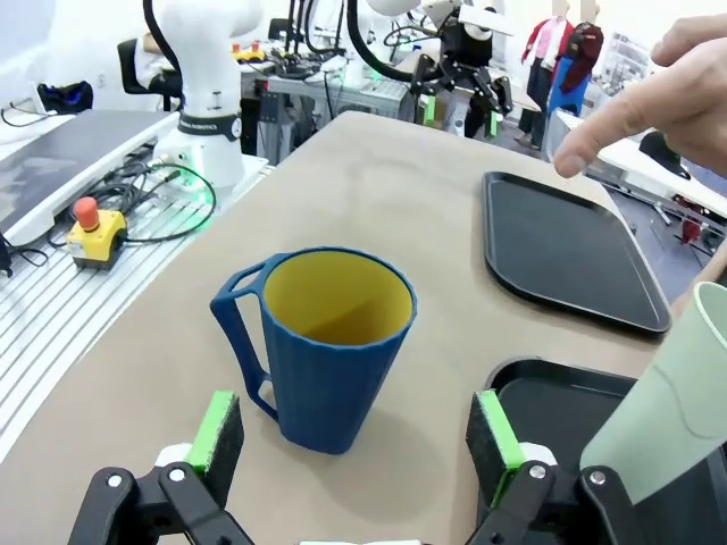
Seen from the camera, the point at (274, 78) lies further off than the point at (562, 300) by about 124.3 cm.
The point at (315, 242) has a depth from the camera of 44.0 cm.
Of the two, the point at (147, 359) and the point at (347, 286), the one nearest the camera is the point at (347, 286).
